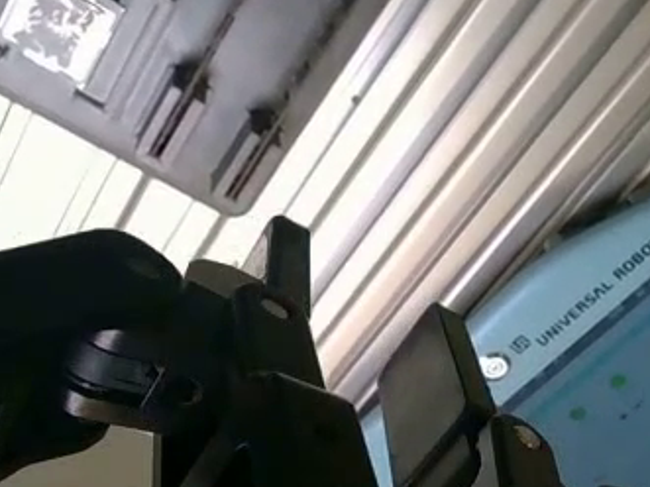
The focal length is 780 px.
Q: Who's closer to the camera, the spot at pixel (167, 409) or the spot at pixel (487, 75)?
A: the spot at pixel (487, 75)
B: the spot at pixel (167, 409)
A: B
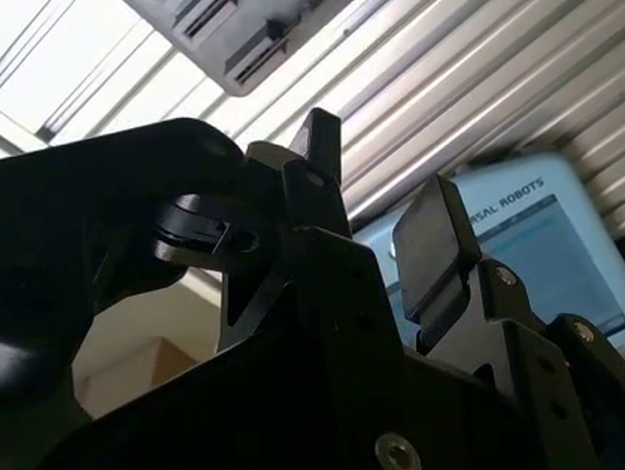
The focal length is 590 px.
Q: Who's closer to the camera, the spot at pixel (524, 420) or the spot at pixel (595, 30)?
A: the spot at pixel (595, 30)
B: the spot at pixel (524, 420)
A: B
